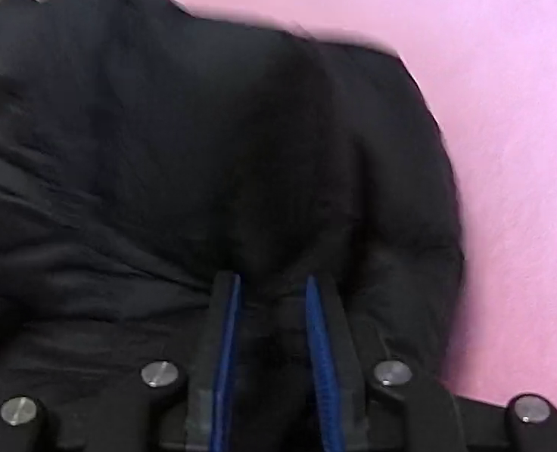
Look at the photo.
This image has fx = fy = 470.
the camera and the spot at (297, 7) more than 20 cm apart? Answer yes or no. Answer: Yes.
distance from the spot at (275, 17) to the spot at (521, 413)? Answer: Roughly 40.2 cm.
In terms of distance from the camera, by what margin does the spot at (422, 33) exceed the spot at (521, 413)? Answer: Roughly 23.1 cm.
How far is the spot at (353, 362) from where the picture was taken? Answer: Roughly 8.7 cm.
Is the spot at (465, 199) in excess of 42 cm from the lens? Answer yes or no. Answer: No.
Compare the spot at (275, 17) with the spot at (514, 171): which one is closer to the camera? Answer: The spot at (514, 171).
